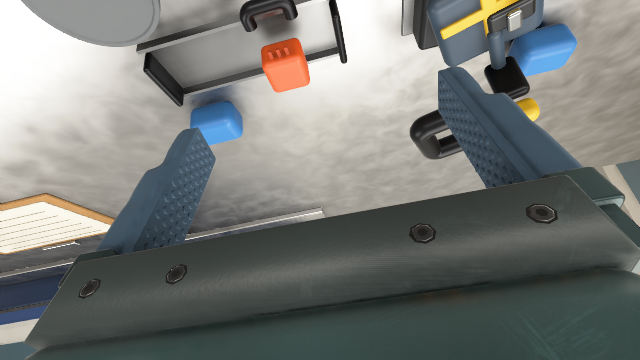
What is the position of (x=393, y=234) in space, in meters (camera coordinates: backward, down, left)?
(-0.061, 0.010, -0.014)

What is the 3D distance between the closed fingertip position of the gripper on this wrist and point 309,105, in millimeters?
455

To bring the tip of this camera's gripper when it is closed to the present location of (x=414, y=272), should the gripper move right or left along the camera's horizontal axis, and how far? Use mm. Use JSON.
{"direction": "right", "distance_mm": 17}

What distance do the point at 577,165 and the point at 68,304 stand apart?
121 millimetres

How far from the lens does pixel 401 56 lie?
513 millimetres

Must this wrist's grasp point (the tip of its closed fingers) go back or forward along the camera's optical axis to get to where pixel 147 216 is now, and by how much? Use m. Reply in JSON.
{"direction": "back", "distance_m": 0.043}

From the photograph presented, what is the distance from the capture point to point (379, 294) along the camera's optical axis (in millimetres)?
53

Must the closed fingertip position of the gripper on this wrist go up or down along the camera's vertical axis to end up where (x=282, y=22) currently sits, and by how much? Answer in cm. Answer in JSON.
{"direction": "up", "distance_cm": 17.4}

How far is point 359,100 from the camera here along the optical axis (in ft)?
1.96

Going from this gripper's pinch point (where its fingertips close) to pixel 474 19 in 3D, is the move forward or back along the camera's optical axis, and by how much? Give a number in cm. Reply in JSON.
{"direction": "forward", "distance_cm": 21.5}

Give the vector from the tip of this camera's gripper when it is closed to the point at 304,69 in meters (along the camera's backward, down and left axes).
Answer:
(-0.250, -0.109, 0.018)

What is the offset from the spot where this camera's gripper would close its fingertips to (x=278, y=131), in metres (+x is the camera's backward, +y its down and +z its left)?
(-0.501, -0.070, 0.083)

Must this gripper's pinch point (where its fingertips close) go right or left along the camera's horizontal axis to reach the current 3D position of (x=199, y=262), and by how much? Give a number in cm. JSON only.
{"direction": "left", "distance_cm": 2.4}

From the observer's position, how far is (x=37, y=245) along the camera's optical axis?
1000mm

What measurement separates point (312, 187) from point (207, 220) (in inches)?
14.99

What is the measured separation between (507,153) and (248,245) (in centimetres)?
7.3

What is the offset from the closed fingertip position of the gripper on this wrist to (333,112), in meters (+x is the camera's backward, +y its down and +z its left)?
(-0.470, -0.102, -0.028)

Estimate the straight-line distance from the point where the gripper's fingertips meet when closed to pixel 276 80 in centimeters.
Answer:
28.0

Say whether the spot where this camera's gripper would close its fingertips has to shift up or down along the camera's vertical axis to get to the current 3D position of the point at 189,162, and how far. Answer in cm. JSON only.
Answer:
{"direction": "down", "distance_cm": 2.1}

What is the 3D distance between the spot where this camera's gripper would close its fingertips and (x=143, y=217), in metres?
0.08
